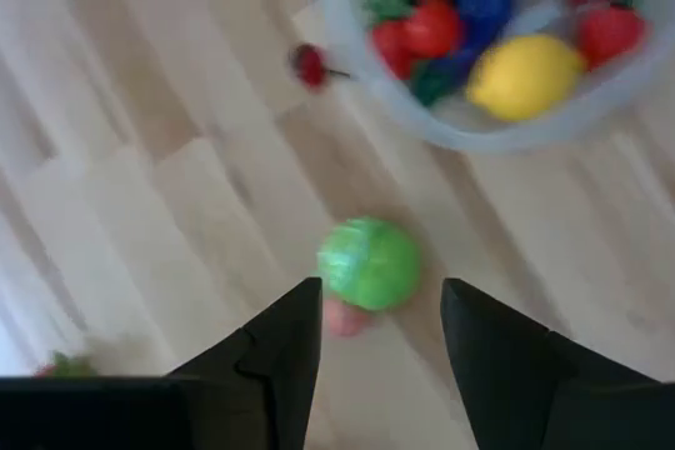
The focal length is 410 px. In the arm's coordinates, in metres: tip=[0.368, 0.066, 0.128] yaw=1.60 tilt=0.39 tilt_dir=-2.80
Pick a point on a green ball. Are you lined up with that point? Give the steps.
Green ball: pixel (369, 261)
Going straight down, the gripper lands at: (398, 269)
Offset right in the image ≈ -0.015 m
Offset up in the image ≈ 0.004 m
Image right, in the arm's axes = (cos(yaw), sin(yaw)) = (cos(1.60), sin(1.60)) = (-0.029, 1.000)
Image up, in the arm's axes = (-sin(yaw), cos(yaw)) = (-1.000, -0.029)
Move = offset right · image right + offset up · image up = -0.015 · (-0.029, 1.000) + 0.004 · (-1.000, -0.029) = (-0.004, -0.015) m
Target = tip + move = (0.368, 0.066) + (-0.004, -0.015) = (0.364, 0.051) m
Length of the move = √((-0.004)² + (-0.015)²) = 0.016 m
Lined up (within 0.02 m)? 0.016 < 0.02, so yes
